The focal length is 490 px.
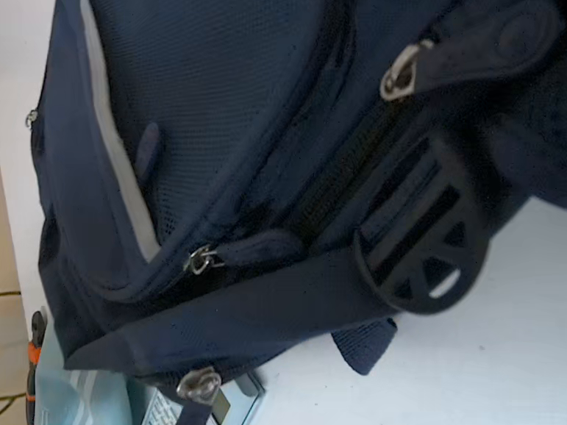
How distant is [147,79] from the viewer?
256 millimetres

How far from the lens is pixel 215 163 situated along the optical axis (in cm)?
20.4

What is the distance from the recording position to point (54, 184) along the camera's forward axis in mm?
294

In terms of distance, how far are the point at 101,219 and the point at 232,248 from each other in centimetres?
10.1

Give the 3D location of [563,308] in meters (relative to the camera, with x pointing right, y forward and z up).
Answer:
(0.093, 0.174, -0.032)

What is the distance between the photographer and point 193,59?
0.22 meters

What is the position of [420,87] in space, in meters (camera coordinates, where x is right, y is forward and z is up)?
(0.034, 0.135, 0.028)

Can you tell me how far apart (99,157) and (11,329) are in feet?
1.86

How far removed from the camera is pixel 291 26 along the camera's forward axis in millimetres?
172

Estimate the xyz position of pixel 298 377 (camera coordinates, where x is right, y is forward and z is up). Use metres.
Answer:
(0.007, 0.258, -0.083)

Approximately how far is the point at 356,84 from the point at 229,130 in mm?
57

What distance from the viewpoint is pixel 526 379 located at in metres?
0.18

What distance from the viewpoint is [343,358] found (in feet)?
0.76

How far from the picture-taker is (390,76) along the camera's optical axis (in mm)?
146

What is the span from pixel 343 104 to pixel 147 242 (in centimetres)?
12.0

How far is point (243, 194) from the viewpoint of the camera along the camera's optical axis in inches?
7.54
